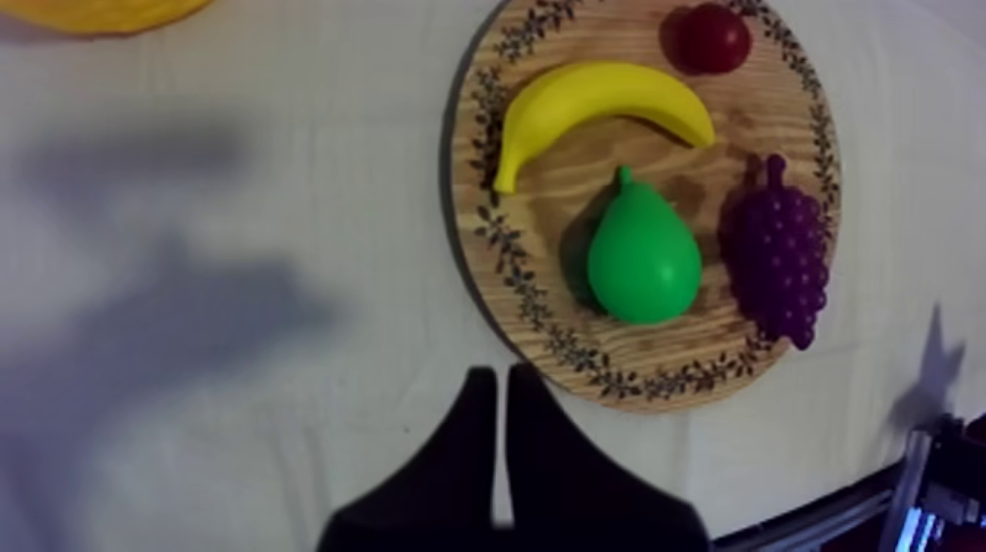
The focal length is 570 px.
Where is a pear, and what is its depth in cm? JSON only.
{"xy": [641, 262], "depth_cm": 31.7}
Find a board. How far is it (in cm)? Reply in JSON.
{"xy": [514, 264], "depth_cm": 34.5}
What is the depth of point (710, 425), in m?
0.40
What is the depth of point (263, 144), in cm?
30.3
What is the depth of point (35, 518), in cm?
27.0
